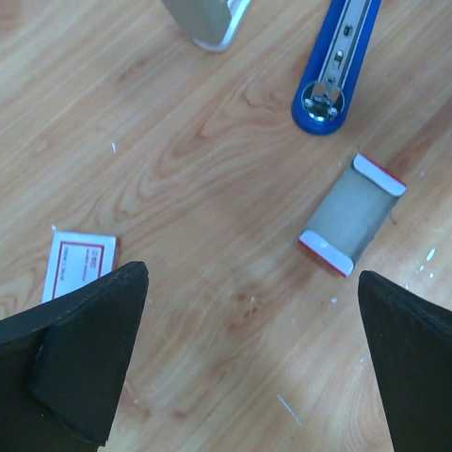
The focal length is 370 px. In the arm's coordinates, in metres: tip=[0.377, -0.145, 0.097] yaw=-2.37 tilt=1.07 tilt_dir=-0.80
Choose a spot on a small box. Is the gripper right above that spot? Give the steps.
Small box: pixel (82, 258)
Spot straight below the gripper: (252, 285)
Error right in the image ≈ -0.101 m
Error up in the image ≈ 0.012 m
Image right, in the arm's axes = (cos(yaw), sin(yaw)) = (cos(-2.37), sin(-2.37)) = (-0.717, -0.697)
Image up, in the arm's axes = (-sin(yaw), cos(yaw)) = (0.697, -0.717)
Move = error right × image right + error up × image up = -0.101 × (-0.717, -0.697) + 0.012 × (0.697, -0.717) = (0.081, 0.062) m
Target = tip + move = (0.377, -0.145) + (0.081, 0.062) = (0.458, -0.083) m
Length of the move = √(0.081² + 0.062²) = 0.102 m
Lined up (within 0.02 m)? 0.102 ≥ 0.02, so no
